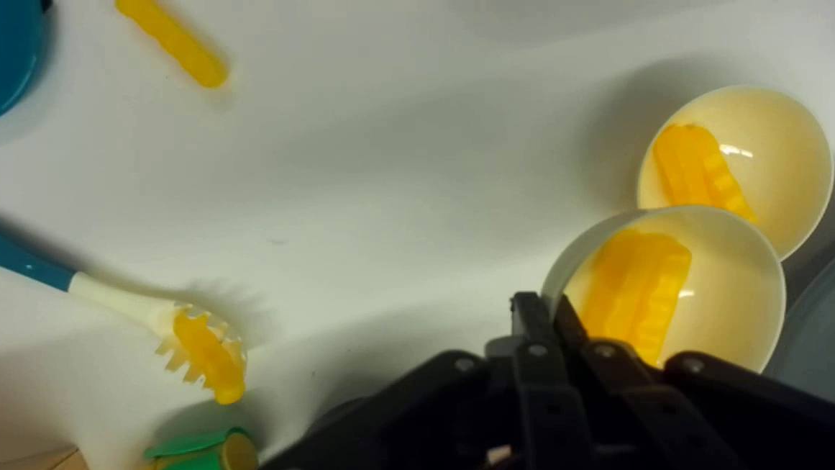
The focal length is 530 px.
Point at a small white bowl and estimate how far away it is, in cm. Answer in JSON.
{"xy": [766, 128], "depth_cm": 22.9}
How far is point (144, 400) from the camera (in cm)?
29.1
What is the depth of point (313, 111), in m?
0.249
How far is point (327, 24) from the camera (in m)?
0.238
